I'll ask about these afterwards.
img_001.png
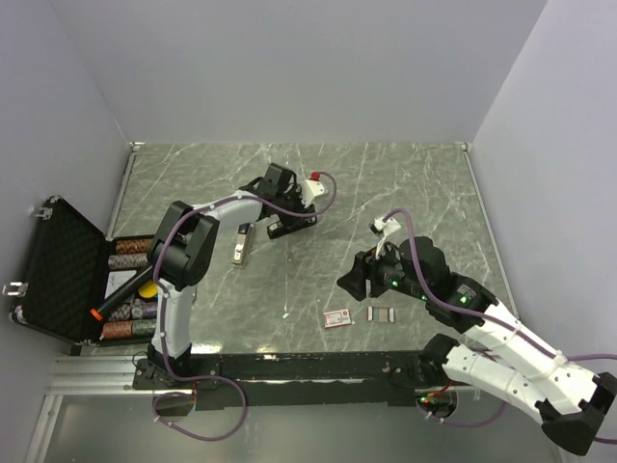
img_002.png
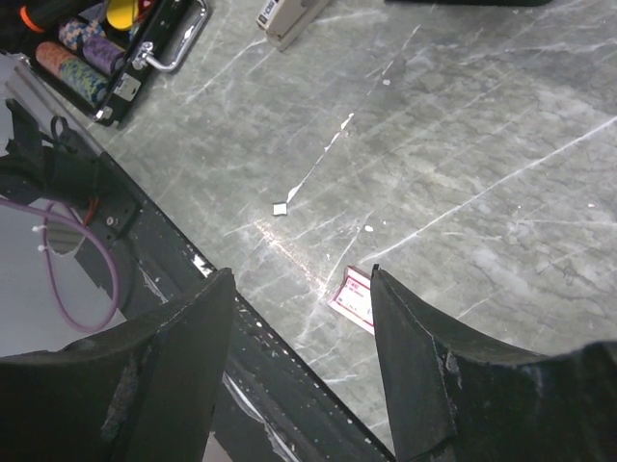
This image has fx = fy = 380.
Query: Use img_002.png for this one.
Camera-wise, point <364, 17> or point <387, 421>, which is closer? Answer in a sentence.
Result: Between point <364, 17> and point <387, 421>, the one closer to the camera is point <387, 421>.
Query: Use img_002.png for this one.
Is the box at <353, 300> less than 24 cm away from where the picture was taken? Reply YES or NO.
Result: NO
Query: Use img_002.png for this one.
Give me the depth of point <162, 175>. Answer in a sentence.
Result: The camera is separated from point <162, 175> by 45.7 cm.
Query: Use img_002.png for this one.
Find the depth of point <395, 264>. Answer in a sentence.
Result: Point <395, 264> has a depth from the camera of 33.2 cm.
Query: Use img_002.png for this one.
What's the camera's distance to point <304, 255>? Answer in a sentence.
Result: From where the picture was taken, point <304, 255> is about 36.7 cm away.
